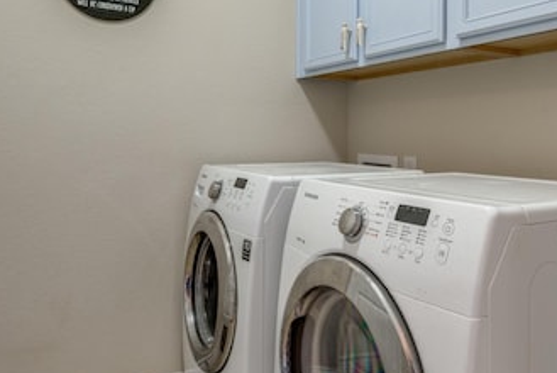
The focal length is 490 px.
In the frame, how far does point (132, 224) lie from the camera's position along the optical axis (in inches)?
79.9

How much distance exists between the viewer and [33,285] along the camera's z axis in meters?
1.88

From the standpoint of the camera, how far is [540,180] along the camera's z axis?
1.46m

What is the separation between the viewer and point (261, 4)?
2197 mm

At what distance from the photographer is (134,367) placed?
209 cm

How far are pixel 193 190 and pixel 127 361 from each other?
0.73 metres

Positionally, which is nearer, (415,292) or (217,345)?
(415,292)

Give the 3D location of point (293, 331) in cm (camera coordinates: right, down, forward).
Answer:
(4, 37, 134)

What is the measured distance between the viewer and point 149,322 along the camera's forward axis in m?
2.10

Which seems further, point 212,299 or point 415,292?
point 212,299

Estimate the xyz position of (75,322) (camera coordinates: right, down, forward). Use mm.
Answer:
(-787, 518, 1967)

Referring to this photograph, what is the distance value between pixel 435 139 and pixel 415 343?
121cm

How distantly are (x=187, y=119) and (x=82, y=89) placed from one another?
17.1 inches

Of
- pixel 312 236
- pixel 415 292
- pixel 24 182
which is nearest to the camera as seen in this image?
pixel 415 292

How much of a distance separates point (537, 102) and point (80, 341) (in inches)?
74.1

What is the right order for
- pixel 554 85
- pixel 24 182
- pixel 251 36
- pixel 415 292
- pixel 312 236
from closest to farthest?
pixel 415 292 → pixel 312 236 → pixel 554 85 → pixel 24 182 → pixel 251 36

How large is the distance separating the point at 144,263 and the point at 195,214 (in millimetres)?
341

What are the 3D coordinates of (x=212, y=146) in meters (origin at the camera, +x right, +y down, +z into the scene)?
(-0.29, -0.18, 2.15)

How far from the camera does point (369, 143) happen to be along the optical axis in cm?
235

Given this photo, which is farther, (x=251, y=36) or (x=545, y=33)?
(x=251, y=36)

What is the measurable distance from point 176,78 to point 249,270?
3.10 ft

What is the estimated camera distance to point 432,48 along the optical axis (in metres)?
1.55

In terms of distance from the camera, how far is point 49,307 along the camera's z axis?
1.92 metres
